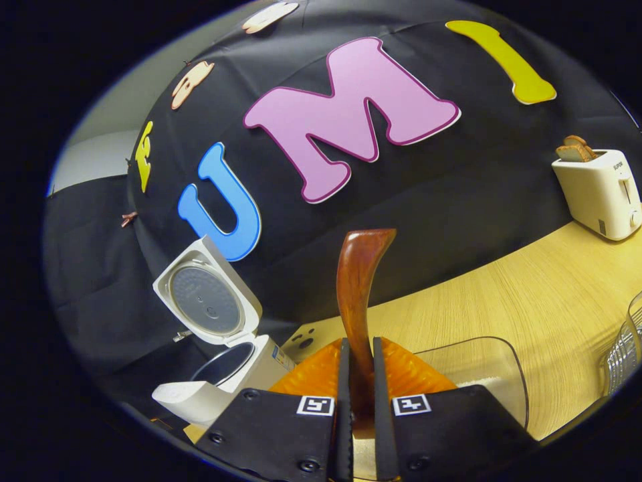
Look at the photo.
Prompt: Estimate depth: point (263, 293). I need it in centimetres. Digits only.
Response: 66.5

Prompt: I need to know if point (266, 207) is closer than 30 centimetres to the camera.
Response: Nope

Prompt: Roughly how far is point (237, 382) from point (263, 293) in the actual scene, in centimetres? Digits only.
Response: 43.4

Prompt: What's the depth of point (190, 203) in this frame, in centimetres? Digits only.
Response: 57.5

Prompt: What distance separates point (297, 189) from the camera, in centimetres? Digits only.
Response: 45.8

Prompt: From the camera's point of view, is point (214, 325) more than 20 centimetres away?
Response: Yep

